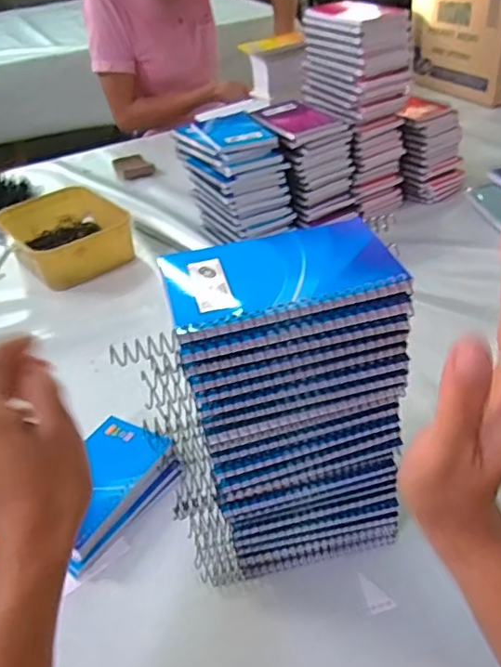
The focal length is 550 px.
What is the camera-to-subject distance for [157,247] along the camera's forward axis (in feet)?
2.975

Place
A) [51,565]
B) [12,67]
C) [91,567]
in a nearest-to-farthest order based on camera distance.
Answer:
[51,565] → [91,567] → [12,67]

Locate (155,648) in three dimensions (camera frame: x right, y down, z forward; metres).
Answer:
(-0.070, 0.232, 0.396)

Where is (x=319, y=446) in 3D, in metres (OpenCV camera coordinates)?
(0.046, 0.075, 0.361)

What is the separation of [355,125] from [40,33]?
2.184 metres

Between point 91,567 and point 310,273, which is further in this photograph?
point 91,567

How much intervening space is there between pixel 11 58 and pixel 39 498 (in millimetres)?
2449

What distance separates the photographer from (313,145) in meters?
0.770

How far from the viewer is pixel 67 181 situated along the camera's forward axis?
1100 mm

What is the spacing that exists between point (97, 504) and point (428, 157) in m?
0.715

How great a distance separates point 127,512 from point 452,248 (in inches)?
23.43

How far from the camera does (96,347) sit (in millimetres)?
725

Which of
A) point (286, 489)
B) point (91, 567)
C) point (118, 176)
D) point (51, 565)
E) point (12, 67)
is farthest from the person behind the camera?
point (12, 67)

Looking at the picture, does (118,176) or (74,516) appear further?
(118,176)

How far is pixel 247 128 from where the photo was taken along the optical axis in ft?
2.512

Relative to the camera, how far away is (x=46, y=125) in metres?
2.526

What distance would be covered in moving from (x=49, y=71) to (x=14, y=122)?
26.3cm

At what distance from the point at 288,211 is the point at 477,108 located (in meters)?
0.713

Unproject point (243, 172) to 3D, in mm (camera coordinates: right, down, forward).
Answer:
(-9, -215, 752)

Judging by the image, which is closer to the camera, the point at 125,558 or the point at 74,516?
the point at 74,516

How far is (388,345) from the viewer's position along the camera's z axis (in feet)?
1.037

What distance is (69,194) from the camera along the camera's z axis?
965 mm

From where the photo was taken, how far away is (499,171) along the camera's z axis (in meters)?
0.928
